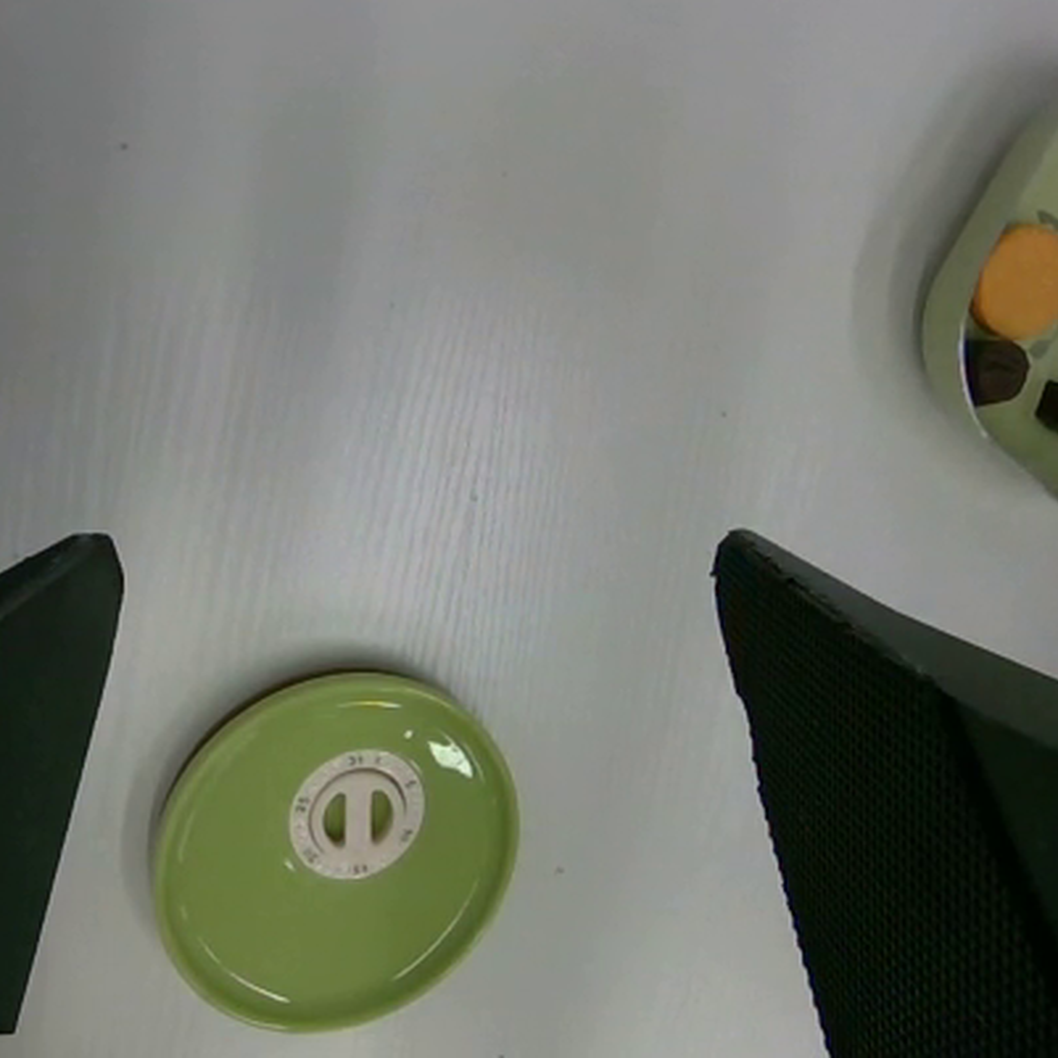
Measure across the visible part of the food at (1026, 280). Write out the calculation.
True size ≈ 4.1 cm
Edges: (1008, 336), (1044, 228)
Size in the image = sqrt((1044 - 1008)^2 + (336 - 228)^2) = 114 px
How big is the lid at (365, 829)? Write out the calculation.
True size ≈ 11.5 cm
Edges: (172, 959), (493, 745)
Size in the image = sqrt((493 - 172)^2 + (959 - 745)^2) = 386 px
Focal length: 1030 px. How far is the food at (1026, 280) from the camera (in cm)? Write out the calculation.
Distance = focal length * true size / size in the image = 1030 * 4.1 / 114 = 37.0 cm
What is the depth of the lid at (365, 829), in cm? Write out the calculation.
Distance = focal length * true size / size in the image = 1030 * 11.5 / 386 = 30.7 cm
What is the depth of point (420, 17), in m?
0.293
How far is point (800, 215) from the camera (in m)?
0.345
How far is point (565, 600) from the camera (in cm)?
34.0
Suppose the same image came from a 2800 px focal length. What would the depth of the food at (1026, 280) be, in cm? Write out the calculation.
Distance = focal length * true size / size in the image = 2800 * 4.1 / 114 = 100.7 cm
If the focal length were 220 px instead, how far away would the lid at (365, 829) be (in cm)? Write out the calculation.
Distance = focal length * true size / size in the image = 220 * 11.5 / 386 = 6.6 cm
